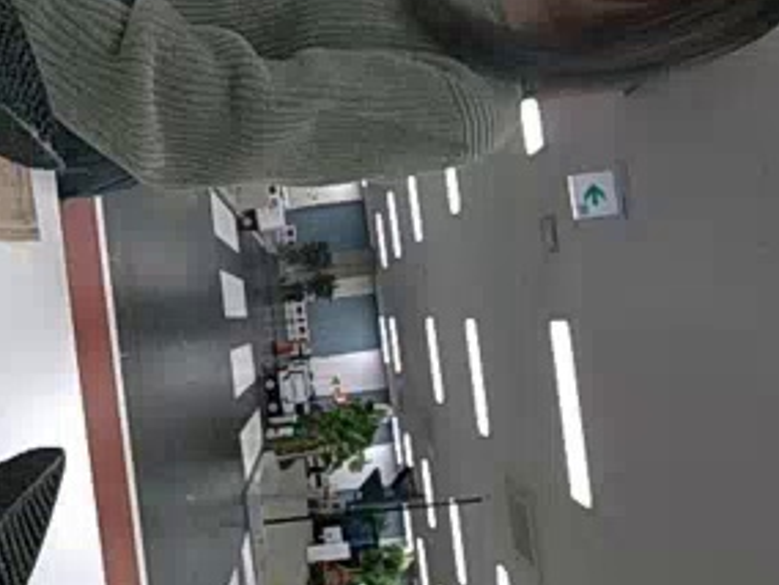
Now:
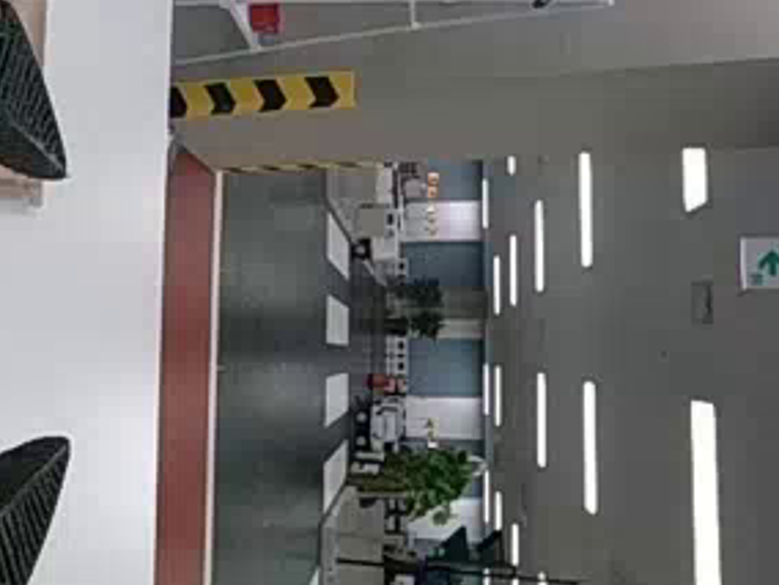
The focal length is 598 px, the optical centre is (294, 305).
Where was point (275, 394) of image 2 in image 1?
[182, 373]
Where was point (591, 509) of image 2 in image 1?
[484, 433]
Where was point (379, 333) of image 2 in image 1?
[277, 301]
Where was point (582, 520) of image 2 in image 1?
[479, 444]
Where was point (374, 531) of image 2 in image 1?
[297, 489]
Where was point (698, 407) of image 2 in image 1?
[555, 326]
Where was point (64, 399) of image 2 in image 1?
[9, 378]
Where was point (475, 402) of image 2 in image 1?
[376, 353]
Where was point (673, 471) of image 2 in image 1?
[544, 385]
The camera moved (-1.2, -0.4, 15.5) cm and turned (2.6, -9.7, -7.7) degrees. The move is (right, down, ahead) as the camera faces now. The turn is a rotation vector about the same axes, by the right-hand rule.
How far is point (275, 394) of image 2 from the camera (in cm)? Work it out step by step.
Match in image 1: (182, 373)
Lens distortion: small
With the camera's turn undone = (182, 373) rotated by (-2.6, 9.7, 7.7) degrees = (274, 390)
Parallax in y = 390 - 394 = -4 px, too small to triangulate
Depth by eye ~ 443.9 cm
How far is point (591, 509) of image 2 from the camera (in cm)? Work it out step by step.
Match in image 1: (484, 433)
Lens distortion: small
With the camera's turn undone = (484, 433) rotated by (-2.6, 9.7, 7.7) degrees = (583, 505)
Parallax in x = 583 - 591 = -8 px, too small to triangulate
Depth by eye ~ 575.1 cm
